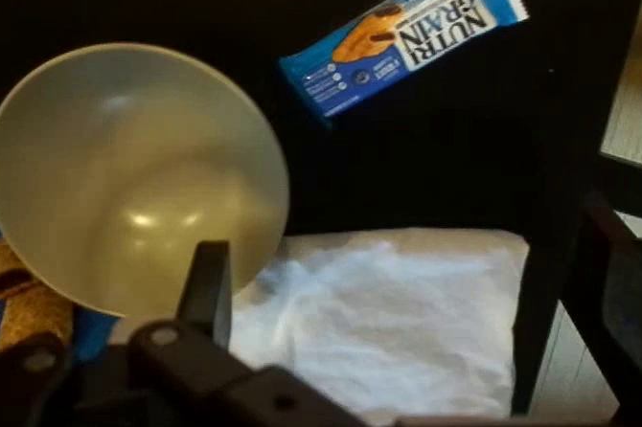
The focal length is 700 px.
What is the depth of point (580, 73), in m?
0.41
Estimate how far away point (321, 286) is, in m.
0.46
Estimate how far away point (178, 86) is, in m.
0.38
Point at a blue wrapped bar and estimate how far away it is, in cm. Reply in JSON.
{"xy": [406, 29], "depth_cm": 39.1}
